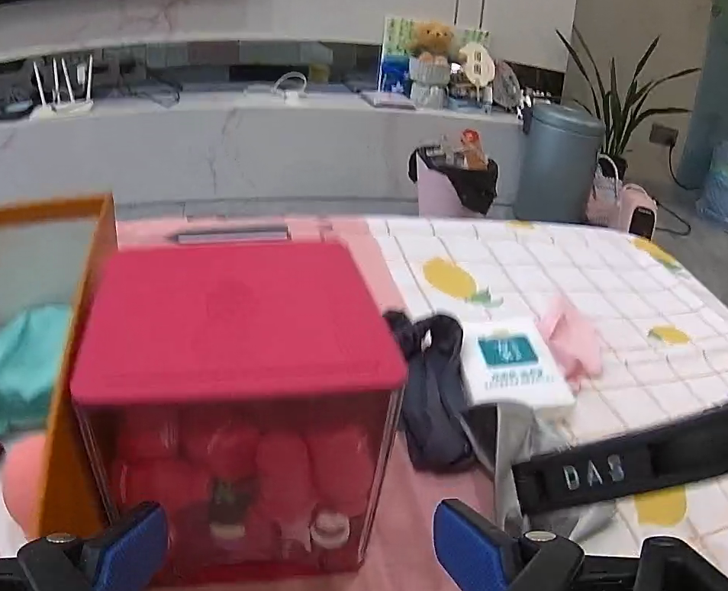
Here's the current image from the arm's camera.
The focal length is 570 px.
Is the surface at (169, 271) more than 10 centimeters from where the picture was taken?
Yes.
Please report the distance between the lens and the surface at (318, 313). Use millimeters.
221 millimeters.
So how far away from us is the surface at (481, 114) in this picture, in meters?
1.818 meters.
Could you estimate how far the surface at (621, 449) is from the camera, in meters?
0.149 meters.
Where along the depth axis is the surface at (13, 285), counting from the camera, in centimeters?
32.2 centimeters.
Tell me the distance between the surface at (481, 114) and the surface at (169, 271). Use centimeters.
175.6 centimeters.
